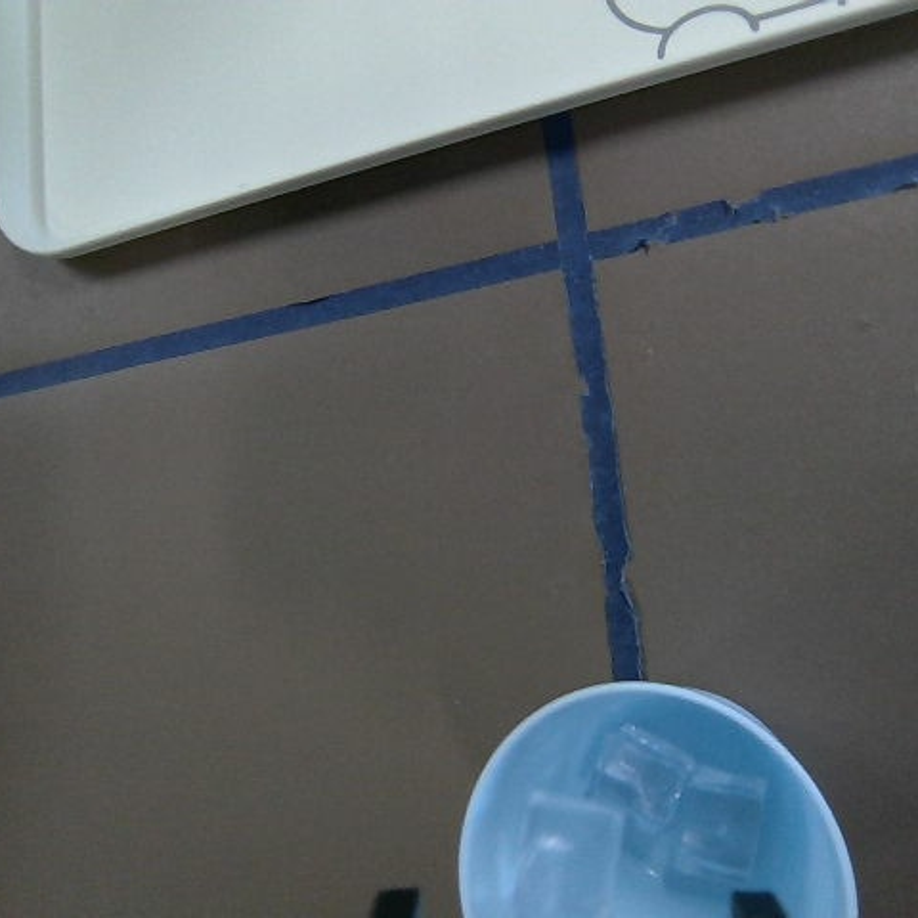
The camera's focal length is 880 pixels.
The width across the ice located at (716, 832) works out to 0.02 m.
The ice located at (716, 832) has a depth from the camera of 0.23 m.
